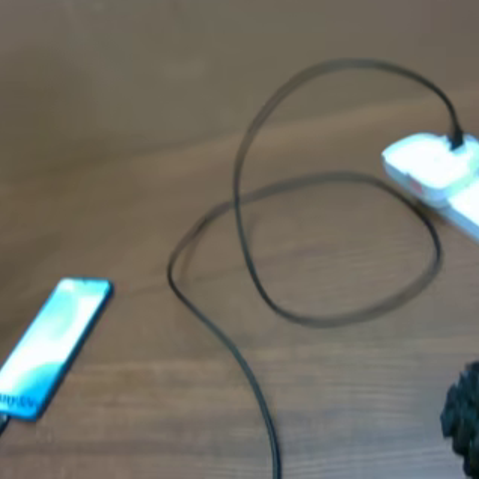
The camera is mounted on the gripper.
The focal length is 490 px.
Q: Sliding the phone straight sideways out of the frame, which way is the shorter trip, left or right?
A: left
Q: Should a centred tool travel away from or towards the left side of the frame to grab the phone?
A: towards
